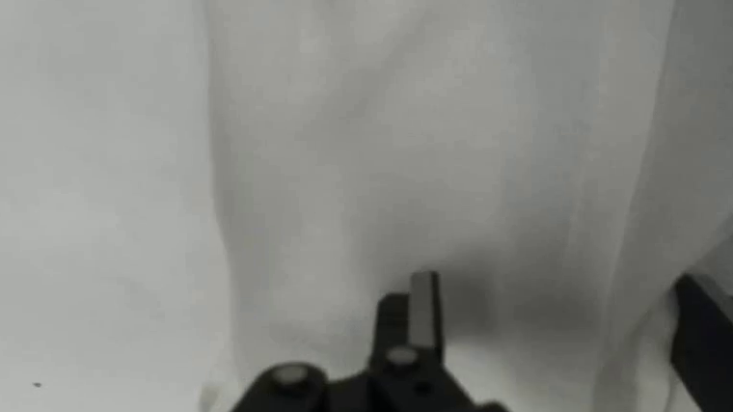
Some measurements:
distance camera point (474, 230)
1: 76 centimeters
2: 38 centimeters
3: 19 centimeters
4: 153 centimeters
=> 3: 19 centimeters
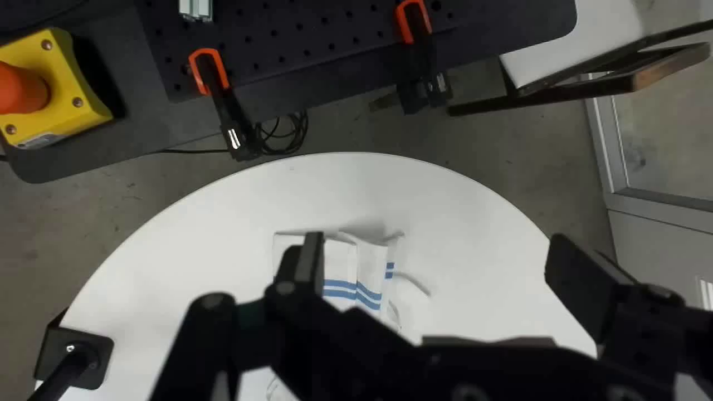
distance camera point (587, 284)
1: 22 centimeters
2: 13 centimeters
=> 2: 13 centimeters
